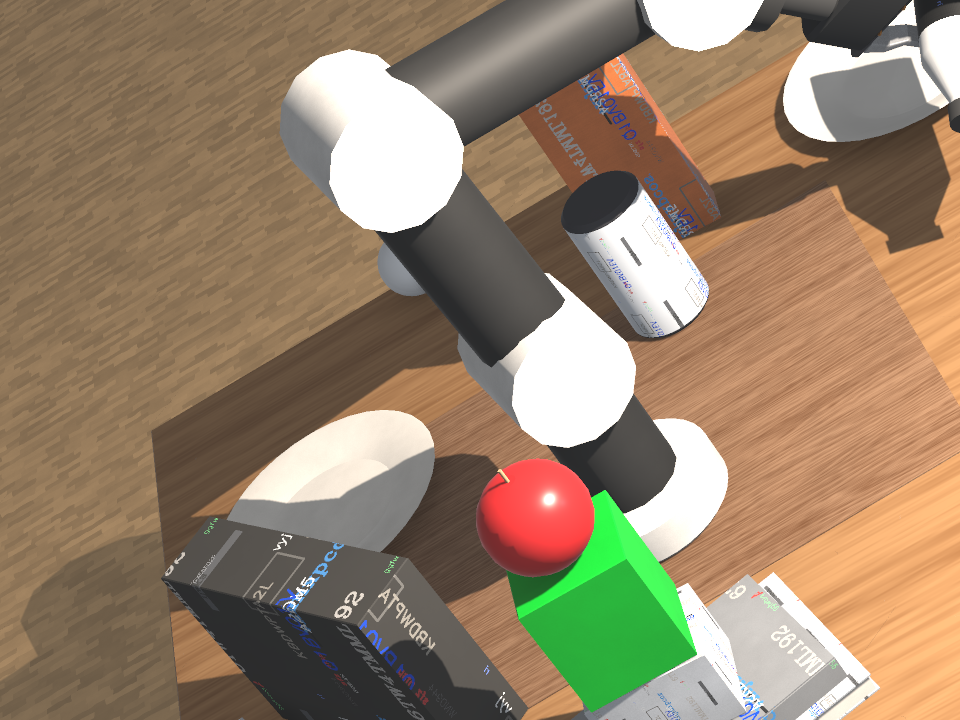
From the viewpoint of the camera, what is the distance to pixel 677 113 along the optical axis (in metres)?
3.834

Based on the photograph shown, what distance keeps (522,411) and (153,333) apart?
2177 mm

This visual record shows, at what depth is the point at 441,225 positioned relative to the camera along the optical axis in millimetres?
1959

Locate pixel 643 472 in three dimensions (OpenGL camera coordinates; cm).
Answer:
(11.4, -7.8, -209.6)

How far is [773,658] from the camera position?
192.8 cm

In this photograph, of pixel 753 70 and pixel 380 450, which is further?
pixel 753 70

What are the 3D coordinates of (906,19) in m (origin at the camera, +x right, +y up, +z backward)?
(0.343, 0.274, -2.426)

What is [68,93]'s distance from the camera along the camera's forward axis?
484.6 centimetres

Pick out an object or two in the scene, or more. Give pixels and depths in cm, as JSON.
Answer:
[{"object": "plate", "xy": [345, 481], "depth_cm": 238.2}]

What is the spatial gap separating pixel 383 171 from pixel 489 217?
0.104 metres

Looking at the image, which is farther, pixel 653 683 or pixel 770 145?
pixel 770 145

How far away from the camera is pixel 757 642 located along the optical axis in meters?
1.947

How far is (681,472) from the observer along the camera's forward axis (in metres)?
2.111

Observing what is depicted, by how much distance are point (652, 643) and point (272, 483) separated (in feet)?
2.044

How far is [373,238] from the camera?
13.165ft

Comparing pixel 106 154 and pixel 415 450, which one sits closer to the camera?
pixel 415 450

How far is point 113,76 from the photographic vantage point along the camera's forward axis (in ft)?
15.755

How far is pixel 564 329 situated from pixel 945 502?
0.277m
